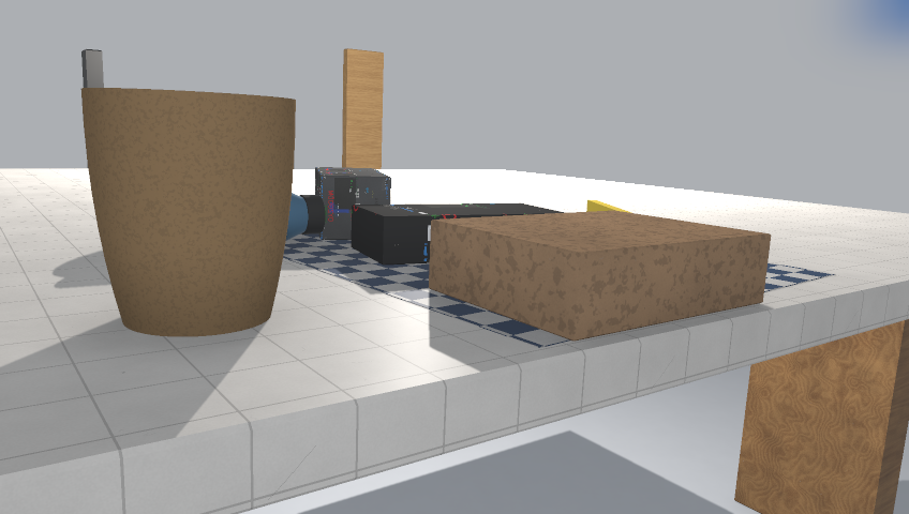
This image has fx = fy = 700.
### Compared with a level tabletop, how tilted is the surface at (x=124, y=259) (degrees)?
82

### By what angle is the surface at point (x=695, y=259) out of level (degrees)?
90

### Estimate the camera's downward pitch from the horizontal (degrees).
10

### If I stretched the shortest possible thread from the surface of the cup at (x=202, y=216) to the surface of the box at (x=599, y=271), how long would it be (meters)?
0.087

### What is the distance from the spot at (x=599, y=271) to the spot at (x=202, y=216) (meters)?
0.170

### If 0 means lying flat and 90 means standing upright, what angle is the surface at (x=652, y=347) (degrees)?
89

